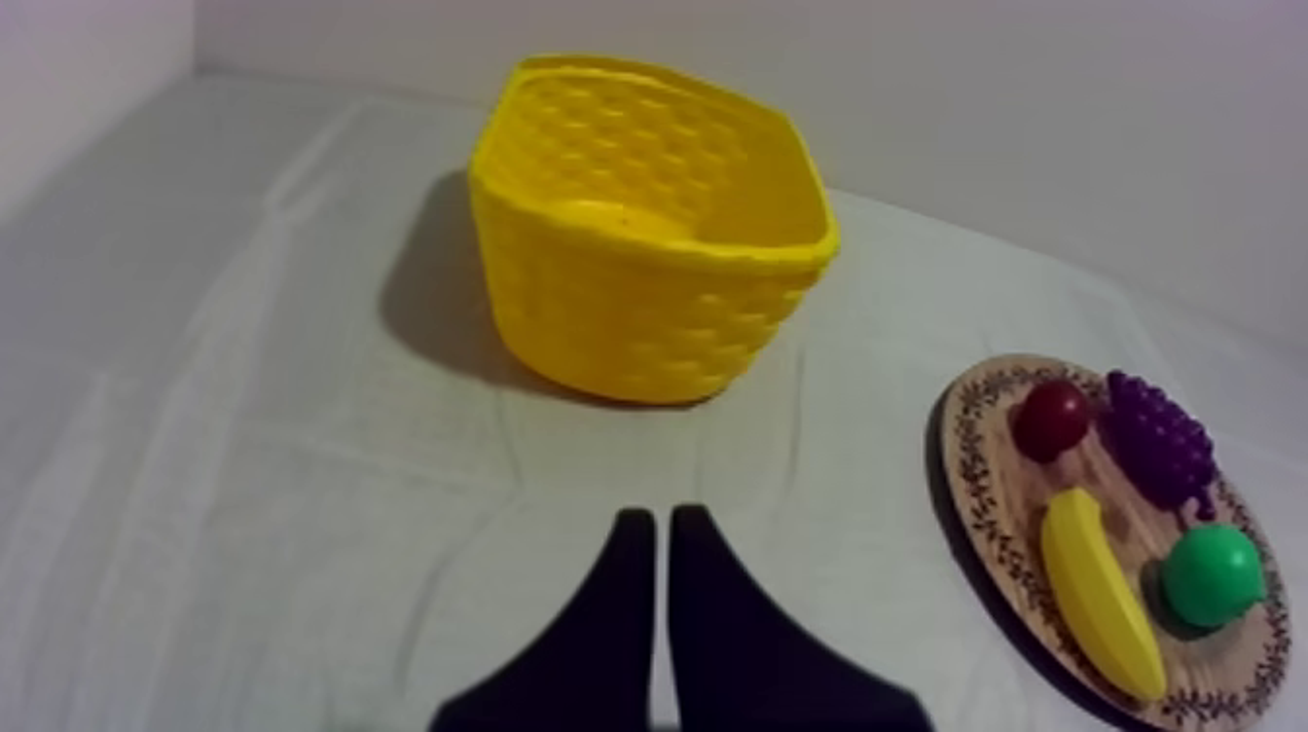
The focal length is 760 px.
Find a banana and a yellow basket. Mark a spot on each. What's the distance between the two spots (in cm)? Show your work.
Banana: at (1096, 600), depth ≈ 32.8 cm
Yellow basket: at (606, 291), depth ≈ 34.3 cm
Difference across the image ≈ 29.5 cm
Depth difference = 34.3 - 32.8 = 1.5 cm
Total distance = sqrt(difference across the image^2 + depth difference^2) = sqrt(29.5^2 + 1.5^2) = 29.5 cm
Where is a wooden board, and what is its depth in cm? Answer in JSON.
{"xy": [1229, 664], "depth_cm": 34.8}
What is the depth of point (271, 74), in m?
0.612
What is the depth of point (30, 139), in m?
0.384
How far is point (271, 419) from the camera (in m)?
0.340
